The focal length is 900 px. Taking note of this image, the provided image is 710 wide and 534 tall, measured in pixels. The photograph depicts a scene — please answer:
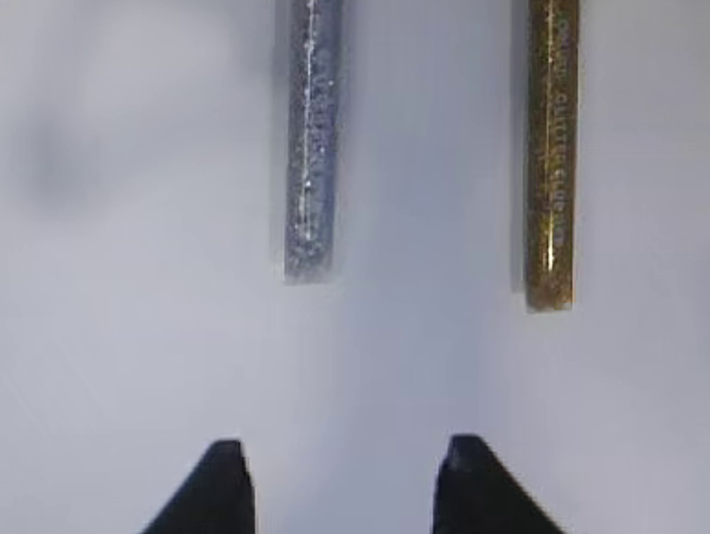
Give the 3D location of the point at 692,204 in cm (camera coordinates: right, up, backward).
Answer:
(10.6, 2.0, -28.4)

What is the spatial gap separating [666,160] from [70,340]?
7.43 inches

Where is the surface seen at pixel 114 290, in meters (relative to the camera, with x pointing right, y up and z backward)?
(-0.071, -0.007, -0.264)

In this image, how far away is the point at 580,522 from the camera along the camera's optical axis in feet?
1.016

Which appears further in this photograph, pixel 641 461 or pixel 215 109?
pixel 641 461

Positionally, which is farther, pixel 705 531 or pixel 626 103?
pixel 705 531

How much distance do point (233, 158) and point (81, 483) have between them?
0.112 meters

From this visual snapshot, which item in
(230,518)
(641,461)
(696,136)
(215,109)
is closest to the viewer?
(230,518)

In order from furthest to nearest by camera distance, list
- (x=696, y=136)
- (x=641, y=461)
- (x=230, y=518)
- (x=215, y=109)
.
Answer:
(x=641, y=461) → (x=696, y=136) → (x=215, y=109) → (x=230, y=518)

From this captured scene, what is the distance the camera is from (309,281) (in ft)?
0.890

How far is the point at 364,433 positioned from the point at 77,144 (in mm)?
125

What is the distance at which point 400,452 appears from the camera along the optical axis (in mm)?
293

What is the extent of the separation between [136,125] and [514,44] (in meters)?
0.111

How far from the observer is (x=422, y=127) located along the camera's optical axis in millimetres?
265

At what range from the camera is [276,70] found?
0.255 meters

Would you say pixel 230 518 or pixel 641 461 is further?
pixel 641 461

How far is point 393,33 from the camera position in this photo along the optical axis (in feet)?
0.843

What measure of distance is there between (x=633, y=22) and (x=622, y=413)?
0.125m

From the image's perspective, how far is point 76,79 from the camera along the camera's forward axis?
24.7 cm

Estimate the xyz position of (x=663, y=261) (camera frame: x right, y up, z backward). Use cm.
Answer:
(9.8, 0.2, -28.8)

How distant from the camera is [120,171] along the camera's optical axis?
25.5cm

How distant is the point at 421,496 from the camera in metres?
0.298

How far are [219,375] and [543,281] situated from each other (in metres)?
0.103
